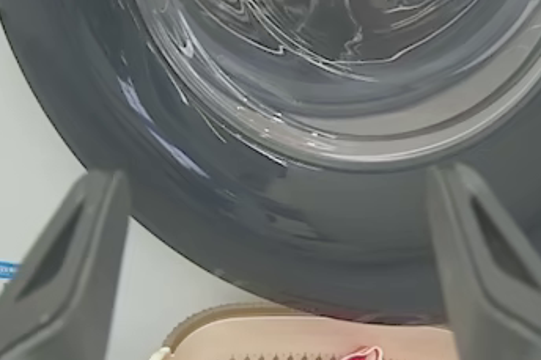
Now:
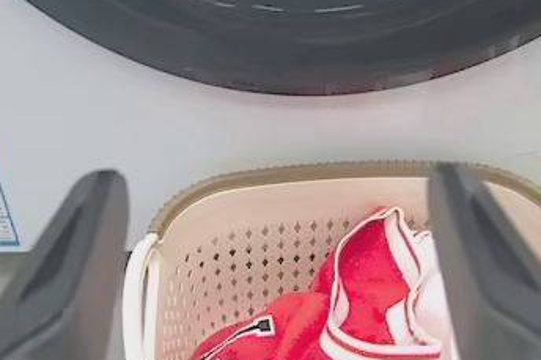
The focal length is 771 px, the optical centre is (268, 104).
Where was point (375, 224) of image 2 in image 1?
[357, 359]
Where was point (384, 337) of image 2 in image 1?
out of view
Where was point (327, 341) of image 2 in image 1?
out of view
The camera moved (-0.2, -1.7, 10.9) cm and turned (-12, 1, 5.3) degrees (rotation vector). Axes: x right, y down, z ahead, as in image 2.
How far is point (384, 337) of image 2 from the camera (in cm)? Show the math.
In image 1: out of view, so can't triangulate
Depth by eye ≈ 45.9 cm
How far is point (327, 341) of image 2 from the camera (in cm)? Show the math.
In image 1: out of view, so can't triangulate
Depth by eye ≈ 46.3 cm
